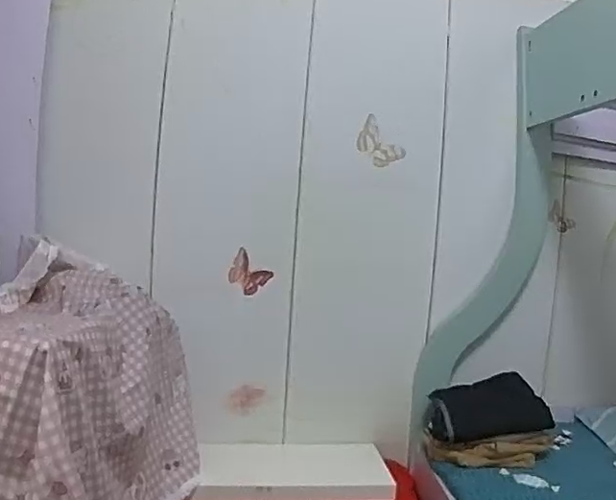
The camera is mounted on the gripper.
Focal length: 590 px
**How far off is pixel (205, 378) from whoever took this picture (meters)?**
1.642 meters.

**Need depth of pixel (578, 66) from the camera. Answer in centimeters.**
131.5 centimeters.

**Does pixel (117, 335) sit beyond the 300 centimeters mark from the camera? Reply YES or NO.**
NO.

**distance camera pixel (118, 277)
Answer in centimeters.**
145.9 centimeters.

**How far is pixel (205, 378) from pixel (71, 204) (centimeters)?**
63.0 centimeters.

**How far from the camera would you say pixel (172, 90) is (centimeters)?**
160.5 centimeters.

